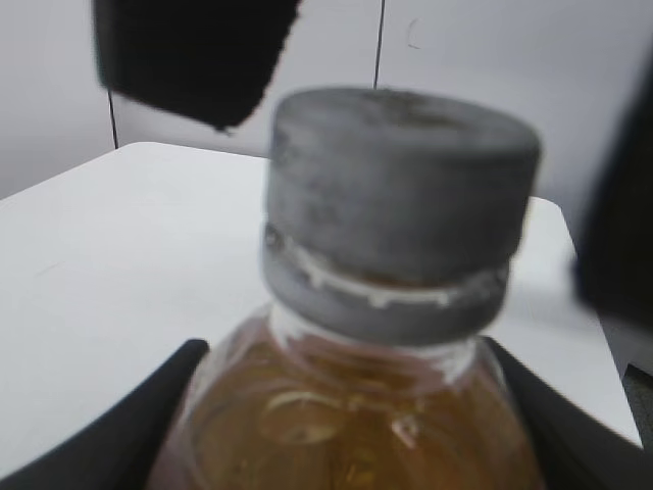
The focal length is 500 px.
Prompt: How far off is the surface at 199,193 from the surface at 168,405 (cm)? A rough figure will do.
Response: Looks like 39 cm.

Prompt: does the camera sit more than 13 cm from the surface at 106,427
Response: No.

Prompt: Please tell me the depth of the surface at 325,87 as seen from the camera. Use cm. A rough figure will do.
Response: The depth is 49 cm.

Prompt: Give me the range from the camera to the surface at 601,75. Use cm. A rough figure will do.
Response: Estimated at 44 cm.

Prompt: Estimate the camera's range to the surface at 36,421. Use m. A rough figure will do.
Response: It's about 0.23 m away.

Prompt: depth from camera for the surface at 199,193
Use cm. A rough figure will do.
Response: Approximately 46 cm.

